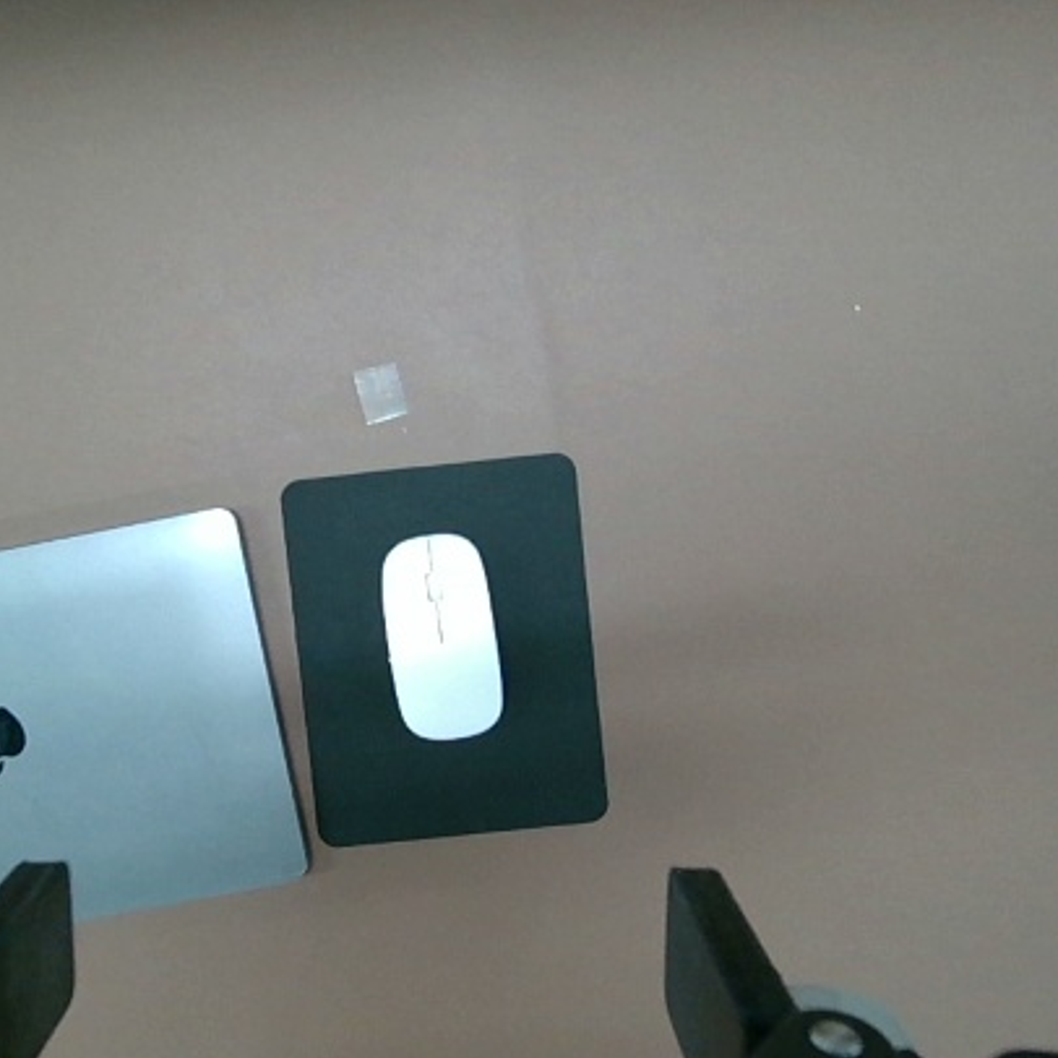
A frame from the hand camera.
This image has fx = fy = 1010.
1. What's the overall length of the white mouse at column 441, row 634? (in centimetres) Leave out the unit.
11
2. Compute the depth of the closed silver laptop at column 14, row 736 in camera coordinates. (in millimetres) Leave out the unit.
556
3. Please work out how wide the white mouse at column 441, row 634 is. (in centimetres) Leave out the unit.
6
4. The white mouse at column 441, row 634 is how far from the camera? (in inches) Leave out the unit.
21
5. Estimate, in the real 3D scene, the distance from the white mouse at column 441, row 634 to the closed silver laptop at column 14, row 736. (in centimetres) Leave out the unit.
24
